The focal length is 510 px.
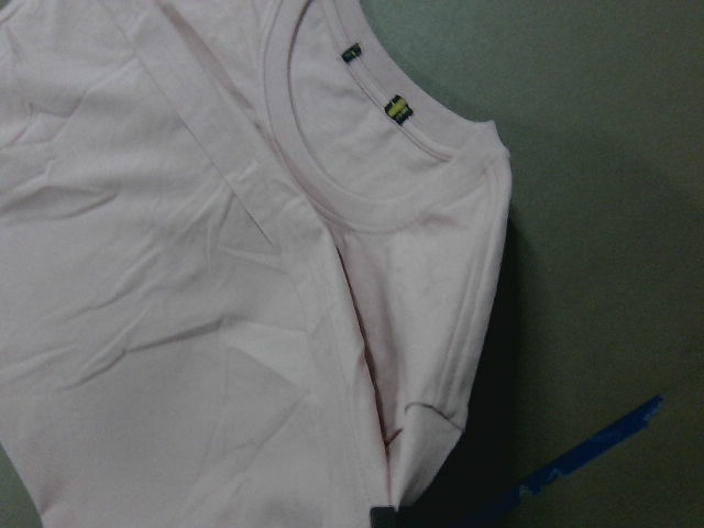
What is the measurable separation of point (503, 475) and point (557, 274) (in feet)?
0.375

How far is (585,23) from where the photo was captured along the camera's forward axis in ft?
0.925

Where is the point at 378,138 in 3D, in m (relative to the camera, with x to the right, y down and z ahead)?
(0.015, -0.074, 0.303)

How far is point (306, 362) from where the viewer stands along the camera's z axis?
0.302 meters

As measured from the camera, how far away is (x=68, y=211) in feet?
1.150

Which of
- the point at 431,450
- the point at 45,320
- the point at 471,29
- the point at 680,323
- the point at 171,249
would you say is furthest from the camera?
the point at 45,320

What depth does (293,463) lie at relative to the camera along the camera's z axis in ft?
0.971

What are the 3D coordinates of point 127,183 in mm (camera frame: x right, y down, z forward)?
(-150, -53, 338)

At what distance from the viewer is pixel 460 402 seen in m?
0.218

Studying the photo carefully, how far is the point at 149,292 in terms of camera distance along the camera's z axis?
332mm

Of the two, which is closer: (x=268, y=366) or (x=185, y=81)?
(x=268, y=366)

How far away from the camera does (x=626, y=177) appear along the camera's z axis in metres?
0.273

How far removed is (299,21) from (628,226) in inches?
9.01

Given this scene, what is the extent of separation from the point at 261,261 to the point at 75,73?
0.192m

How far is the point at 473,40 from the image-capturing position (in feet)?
0.968

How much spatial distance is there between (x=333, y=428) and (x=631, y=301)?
0.175 meters

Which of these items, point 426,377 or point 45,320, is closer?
point 426,377

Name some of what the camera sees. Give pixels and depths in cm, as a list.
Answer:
- small yellow-and-dark label (394, 109): 30.1 cm
